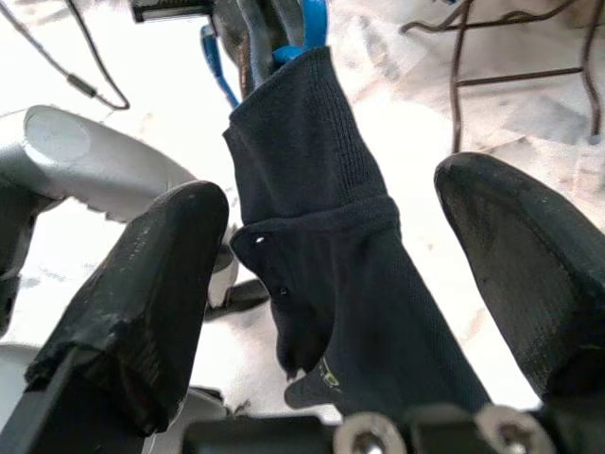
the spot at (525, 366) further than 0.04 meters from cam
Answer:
Yes.
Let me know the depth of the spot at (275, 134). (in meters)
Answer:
0.126 meters.
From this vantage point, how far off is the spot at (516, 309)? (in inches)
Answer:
2.9 inches.
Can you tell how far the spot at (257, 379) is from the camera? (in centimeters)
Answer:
80.9 centimeters.
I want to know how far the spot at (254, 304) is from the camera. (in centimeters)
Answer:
86.1 centimeters.
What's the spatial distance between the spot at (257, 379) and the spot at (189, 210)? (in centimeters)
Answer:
81.0 centimeters.
